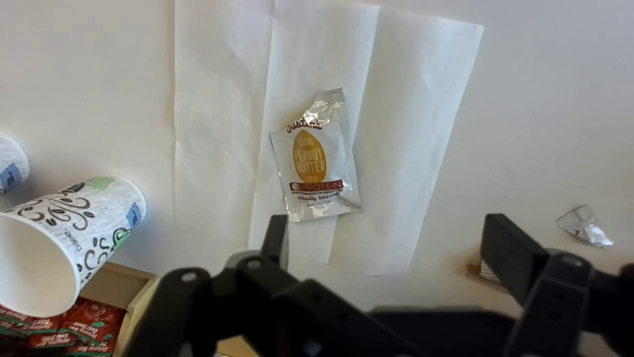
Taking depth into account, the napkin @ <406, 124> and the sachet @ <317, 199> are 10.0cm apart.
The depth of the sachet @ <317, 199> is 32.7cm.
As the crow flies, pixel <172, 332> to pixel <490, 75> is 28.1cm.
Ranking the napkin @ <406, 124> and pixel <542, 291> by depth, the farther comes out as the napkin @ <406, 124>.
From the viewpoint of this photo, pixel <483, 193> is 31.7cm away.
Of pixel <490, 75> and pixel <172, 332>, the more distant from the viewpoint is pixel <490, 75>.
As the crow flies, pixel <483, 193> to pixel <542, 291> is 24.0cm.
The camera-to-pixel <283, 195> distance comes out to 34.0cm.
